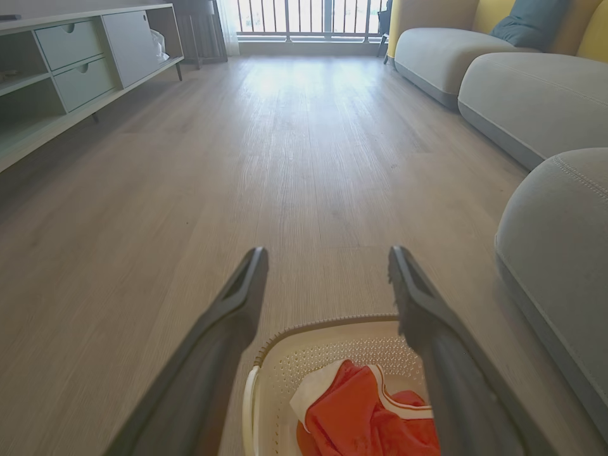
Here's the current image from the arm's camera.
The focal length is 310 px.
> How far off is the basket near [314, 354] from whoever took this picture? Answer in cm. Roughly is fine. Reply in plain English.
I'd estimate 50 cm.
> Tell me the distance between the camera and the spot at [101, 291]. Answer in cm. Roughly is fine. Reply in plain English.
Close to 78 cm.
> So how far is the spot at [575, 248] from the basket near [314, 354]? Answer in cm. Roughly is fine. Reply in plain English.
They're about 44 cm apart.
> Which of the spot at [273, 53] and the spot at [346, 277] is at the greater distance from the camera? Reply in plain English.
That's the spot at [273, 53].
